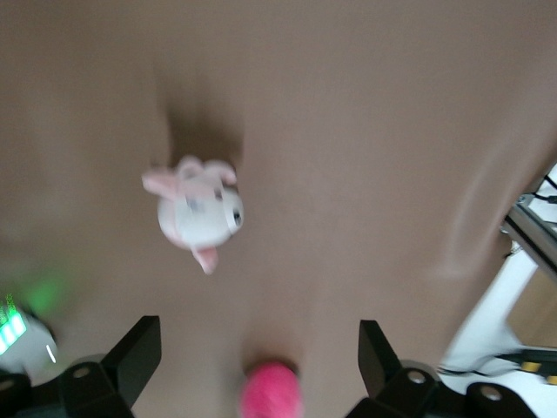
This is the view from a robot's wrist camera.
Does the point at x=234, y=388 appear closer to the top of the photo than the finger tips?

No.

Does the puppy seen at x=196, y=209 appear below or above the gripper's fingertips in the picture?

The puppy seen at x=196, y=209 appears above the gripper's fingertips in the picture.

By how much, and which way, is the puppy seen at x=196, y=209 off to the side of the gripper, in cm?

I'd say 10.5 cm left.

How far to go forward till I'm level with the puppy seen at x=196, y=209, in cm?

Around 29.8 cm forward.

